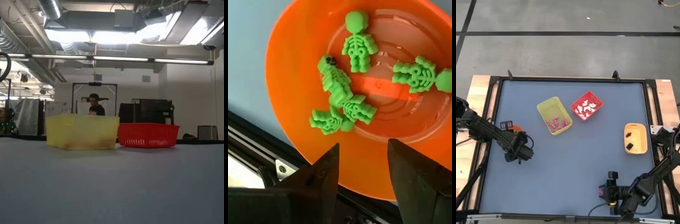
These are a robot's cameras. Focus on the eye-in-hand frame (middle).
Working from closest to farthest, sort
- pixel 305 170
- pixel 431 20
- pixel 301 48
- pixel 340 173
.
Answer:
pixel 305 170 < pixel 431 20 < pixel 301 48 < pixel 340 173

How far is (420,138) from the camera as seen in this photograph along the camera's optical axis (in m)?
0.136

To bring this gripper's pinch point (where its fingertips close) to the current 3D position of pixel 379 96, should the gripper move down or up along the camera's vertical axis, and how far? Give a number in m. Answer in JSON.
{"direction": "up", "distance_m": 0.031}

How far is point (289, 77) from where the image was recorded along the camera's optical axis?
0.128 meters

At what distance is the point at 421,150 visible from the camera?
134mm

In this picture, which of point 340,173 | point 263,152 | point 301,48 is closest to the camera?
point 301,48

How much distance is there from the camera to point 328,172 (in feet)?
0.233

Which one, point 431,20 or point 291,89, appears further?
point 291,89

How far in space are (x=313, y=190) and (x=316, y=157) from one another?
8.9 centimetres

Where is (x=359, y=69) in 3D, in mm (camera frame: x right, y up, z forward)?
(12, 26, 126)

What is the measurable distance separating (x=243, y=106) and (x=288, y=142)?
0.232 feet

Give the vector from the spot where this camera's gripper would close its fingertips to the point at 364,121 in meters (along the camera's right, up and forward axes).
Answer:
(0.007, 0.014, 0.030)

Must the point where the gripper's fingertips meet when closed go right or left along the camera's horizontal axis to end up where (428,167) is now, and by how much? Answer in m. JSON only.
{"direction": "right", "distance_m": 0.022}

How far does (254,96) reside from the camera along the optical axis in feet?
0.709

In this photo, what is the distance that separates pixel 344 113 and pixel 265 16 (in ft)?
0.322

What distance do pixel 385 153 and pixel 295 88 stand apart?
0.080 meters

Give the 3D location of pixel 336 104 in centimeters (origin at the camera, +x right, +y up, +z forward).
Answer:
(-0.2, 0.5, 14.0)

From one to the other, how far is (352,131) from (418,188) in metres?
0.090

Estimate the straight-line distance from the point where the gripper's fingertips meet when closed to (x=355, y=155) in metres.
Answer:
0.045

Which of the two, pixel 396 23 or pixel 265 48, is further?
pixel 265 48

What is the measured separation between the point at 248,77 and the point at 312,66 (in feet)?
0.336

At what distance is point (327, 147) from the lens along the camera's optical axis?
0.493 ft

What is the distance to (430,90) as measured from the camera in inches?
4.68

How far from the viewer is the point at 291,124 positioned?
5.49 inches

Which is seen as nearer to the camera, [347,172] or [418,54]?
[418,54]

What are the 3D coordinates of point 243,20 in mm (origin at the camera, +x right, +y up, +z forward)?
(-82, 78, 170)

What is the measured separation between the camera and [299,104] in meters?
0.141
